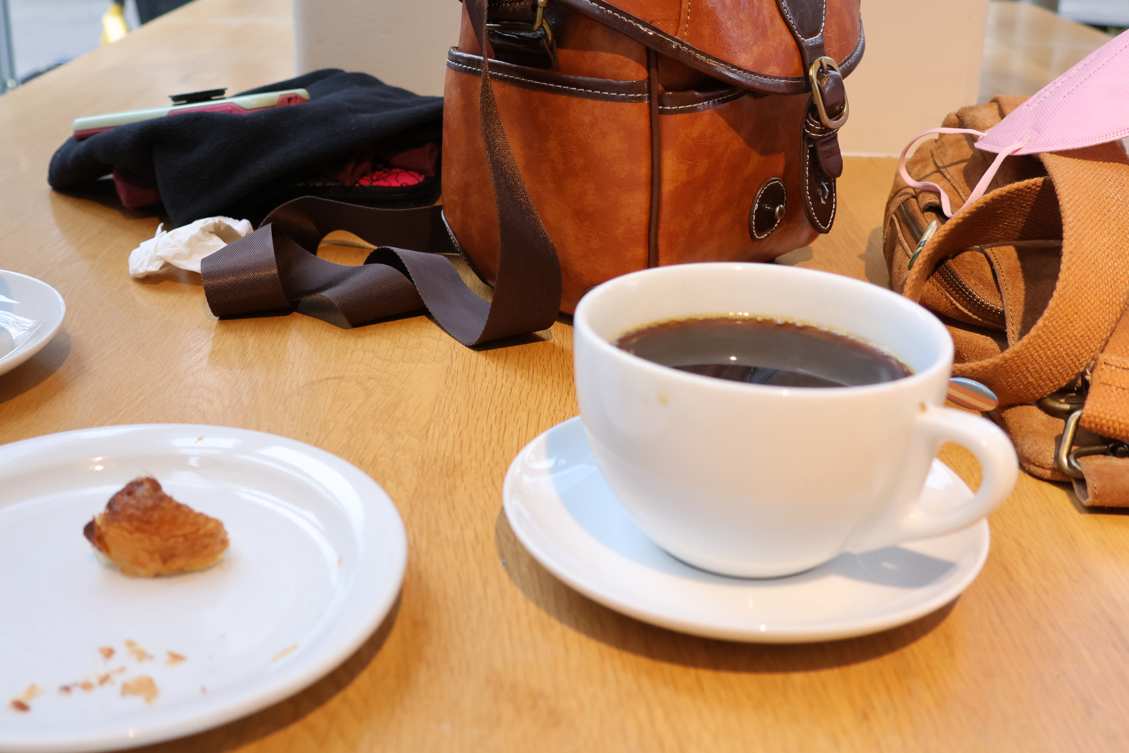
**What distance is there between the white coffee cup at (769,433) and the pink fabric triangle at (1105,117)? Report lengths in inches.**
approximately 12.2 inches

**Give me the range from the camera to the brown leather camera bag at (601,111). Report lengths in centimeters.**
approximately 63.8 centimeters

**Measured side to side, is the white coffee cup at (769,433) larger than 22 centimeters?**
no

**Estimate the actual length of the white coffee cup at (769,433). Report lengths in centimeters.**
approximately 13.4 centimeters

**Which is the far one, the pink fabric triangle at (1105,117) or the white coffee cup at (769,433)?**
the pink fabric triangle

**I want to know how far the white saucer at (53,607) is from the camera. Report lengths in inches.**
approximately 17.4 inches

